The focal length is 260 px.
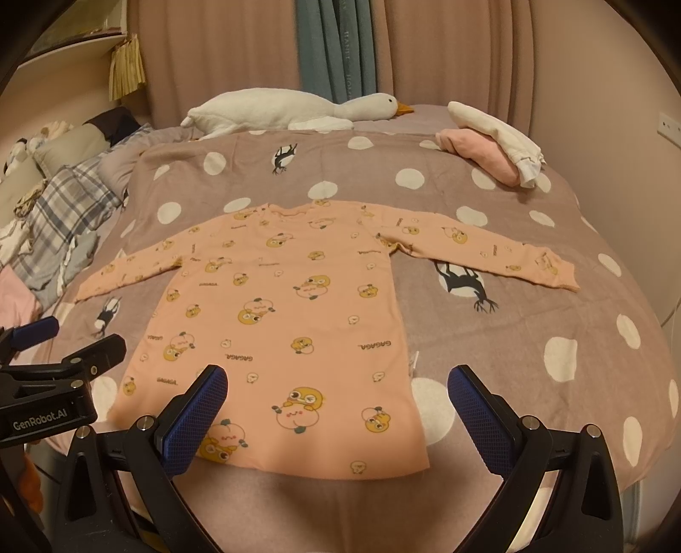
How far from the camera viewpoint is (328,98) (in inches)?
42.08

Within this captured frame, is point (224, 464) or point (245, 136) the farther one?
point (245, 136)

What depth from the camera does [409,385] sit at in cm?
23.2

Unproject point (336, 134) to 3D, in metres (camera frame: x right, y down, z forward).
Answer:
(-0.012, -0.433, 0.628)

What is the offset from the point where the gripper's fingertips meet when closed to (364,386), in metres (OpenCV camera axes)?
(0.022, 0.053, 0.108)

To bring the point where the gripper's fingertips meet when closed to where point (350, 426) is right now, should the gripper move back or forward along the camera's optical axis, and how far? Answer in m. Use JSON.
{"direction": "forward", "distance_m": 0.081}

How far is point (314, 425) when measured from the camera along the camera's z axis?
0.697 feet

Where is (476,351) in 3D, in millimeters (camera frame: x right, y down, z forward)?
(148, 64, 252)

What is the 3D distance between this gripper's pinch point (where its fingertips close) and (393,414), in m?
0.121

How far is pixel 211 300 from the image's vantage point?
0.335 metres

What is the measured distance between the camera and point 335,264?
0.370 m

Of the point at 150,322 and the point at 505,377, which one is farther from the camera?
the point at 150,322

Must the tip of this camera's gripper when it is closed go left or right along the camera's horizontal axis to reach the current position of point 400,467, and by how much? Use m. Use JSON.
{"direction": "right", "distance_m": 0.049}

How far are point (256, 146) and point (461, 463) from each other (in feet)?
2.549

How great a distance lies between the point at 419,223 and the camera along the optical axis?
42.5 centimetres

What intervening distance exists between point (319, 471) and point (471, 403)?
161mm

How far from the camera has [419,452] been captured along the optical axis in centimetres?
18.6

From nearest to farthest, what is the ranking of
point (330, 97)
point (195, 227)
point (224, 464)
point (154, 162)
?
1. point (224, 464)
2. point (195, 227)
3. point (154, 162)
4. point (330, 97)

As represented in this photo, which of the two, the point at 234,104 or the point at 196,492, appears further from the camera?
the point at 234,104

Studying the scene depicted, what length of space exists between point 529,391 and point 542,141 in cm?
153.0

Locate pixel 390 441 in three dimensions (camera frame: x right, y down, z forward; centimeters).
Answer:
(4.3, 12.8, 19.7)

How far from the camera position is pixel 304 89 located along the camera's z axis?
1049mm

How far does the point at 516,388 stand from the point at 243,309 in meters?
0.334

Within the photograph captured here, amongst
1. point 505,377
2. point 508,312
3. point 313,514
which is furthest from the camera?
point 508,312

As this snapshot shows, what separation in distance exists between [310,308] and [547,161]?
61.97 inches

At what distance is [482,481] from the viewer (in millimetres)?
157

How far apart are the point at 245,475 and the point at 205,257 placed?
35.6cm
